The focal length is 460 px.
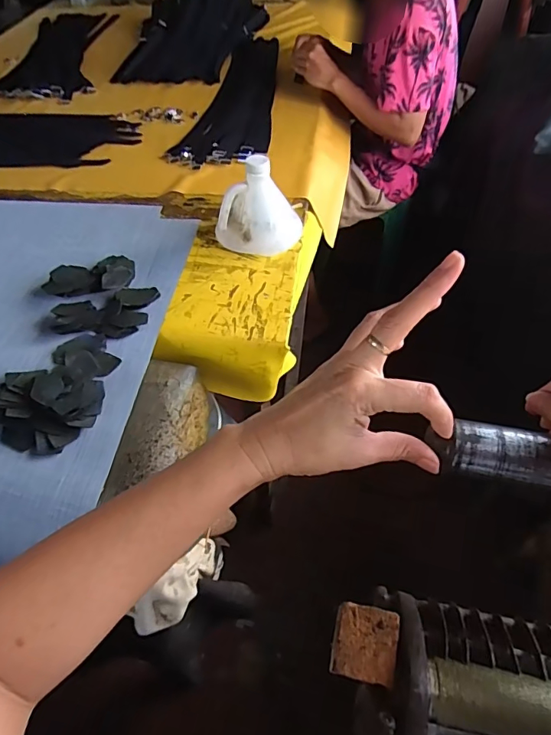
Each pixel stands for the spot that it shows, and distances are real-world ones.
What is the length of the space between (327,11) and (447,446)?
2164 millimetres

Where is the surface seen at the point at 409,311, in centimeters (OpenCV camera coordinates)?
(8.1, -3.4, 27.9)

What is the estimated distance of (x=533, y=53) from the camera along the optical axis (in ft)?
4.234

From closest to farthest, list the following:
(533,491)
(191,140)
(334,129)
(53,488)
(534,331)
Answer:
(53,488)
(533,491)
(534,331)
(191,140)
(334,129)

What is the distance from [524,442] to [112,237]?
2.578 feet

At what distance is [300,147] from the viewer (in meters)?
1.094

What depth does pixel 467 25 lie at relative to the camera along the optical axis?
2004mm

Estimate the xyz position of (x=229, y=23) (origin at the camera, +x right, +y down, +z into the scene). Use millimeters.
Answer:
(-165, -1224, 1641)

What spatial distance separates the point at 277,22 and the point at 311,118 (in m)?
0.835

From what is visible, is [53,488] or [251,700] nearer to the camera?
[53,488]

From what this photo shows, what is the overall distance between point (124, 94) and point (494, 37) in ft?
5.479

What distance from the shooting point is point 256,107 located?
122.8 cm

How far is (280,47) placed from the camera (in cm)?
156.1

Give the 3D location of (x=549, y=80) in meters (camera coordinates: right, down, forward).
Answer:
(0.728, -0.764, 1.227)

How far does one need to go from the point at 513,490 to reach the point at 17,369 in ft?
3.005

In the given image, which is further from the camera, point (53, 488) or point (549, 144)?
point (549, 144)

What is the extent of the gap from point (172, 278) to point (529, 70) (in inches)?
48.02

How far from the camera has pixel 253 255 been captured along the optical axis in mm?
817

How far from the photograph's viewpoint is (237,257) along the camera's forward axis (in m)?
0.822

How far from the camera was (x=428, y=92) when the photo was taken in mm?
1139

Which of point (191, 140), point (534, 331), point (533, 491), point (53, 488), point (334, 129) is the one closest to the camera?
point (53, 488)

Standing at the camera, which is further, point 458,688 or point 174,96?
point 174,96

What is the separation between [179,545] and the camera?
0.289 m
